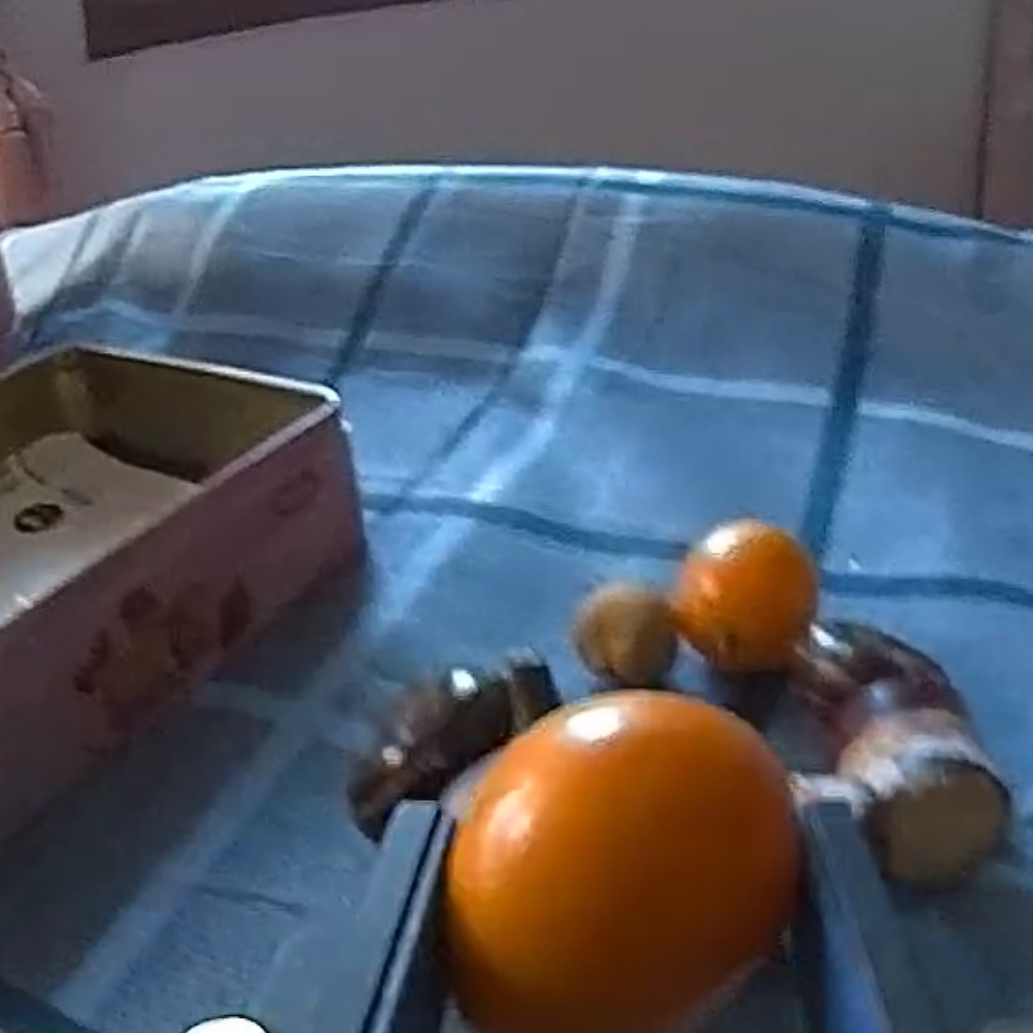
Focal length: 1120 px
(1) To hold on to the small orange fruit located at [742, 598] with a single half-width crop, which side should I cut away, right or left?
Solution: left
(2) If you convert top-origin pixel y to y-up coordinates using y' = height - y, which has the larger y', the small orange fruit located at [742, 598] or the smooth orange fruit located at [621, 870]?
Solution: the small orange fruit
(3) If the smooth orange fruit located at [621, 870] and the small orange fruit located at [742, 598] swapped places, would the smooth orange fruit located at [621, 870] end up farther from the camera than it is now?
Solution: yes
